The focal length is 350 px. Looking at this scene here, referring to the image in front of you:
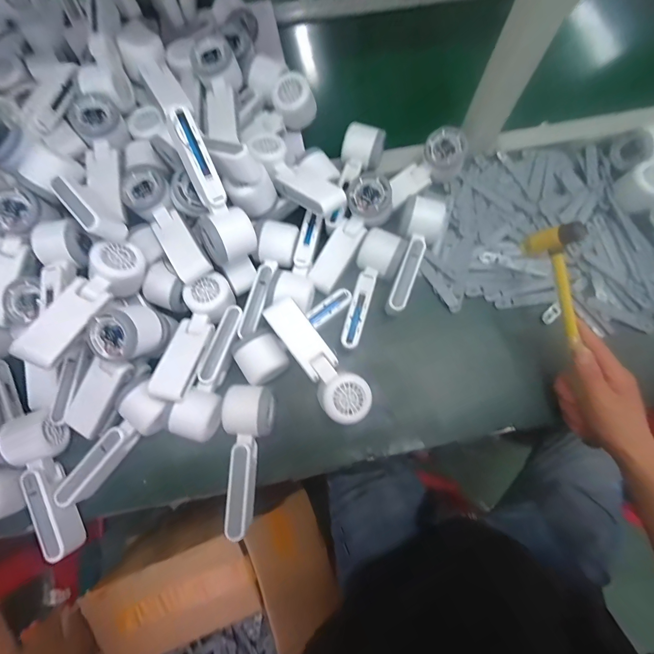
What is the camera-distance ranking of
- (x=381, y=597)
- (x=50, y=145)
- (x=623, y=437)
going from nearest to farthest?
(x=623, y=437)
(x=50, y=145)
(x=381, y=597)

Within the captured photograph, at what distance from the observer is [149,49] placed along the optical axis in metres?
0.490

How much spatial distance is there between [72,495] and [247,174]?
0.425 metres

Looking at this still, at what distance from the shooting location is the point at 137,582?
596 mm

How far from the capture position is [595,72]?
4.121 feet

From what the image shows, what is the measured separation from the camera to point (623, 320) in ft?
1.573

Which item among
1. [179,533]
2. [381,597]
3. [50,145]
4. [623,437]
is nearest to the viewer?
[623,437]

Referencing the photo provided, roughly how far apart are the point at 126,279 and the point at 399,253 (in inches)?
13.39

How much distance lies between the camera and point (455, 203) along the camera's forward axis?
1.659 ft

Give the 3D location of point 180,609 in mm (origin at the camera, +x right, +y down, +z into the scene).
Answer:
(-260, 502, 619)

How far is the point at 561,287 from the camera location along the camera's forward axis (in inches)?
16.06

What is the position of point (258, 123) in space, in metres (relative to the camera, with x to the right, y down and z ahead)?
(-0.101, -0.302, 0.516)

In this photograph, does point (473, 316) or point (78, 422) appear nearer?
point (78, 422)

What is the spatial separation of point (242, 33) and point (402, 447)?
639 millimetres

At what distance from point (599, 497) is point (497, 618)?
0.850 feet

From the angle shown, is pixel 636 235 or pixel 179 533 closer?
pixel 636 235

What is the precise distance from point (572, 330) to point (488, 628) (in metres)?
0.445

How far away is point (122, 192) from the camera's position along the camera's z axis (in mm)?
445

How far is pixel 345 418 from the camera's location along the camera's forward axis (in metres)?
0.400

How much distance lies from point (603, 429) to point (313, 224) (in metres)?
0.426

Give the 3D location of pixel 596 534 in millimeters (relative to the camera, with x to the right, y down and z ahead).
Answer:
(424, 327, 547)

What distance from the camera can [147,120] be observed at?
484mm
